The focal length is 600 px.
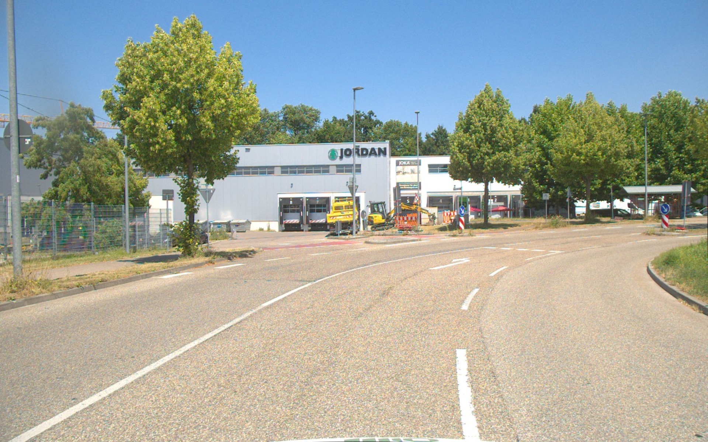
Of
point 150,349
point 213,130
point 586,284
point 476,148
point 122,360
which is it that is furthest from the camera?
point 476,148

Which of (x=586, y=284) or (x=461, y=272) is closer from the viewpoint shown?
(x=586, y=284)

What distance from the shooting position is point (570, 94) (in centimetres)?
5649

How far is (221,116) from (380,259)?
6895 millimetres

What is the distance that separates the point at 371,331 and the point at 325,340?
0.88m

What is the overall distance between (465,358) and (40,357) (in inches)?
178

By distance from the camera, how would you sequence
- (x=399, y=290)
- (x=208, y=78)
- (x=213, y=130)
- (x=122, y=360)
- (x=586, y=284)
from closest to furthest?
1. (x=122, y=360)
2. (x=399, y=290)
3. (x=586, y=284)
4. (x=213, y=130)
5. (x=208, y=78)

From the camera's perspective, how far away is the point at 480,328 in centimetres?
814

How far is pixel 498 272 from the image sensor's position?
15969mm

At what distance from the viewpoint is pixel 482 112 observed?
146ft

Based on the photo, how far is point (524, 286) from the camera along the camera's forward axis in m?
13.0

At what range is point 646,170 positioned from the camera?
47.5 meters

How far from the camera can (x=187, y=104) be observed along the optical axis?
17727mm

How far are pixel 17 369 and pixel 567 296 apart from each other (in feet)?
29.9

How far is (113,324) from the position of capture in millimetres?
8347

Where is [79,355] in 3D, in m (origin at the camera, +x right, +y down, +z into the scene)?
(-3.09, 1.45, 6.57)

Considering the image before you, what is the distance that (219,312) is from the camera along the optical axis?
9.47 meters

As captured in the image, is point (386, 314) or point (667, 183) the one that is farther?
point (667, 183)

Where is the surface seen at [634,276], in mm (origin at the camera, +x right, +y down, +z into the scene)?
(6916, 1409, 15008)

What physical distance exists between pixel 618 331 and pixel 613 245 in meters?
21.0

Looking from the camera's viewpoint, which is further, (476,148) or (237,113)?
(476,148)

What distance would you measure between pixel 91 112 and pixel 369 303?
33.6m

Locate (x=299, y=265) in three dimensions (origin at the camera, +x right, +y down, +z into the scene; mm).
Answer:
(-1794, 1384, 17840)
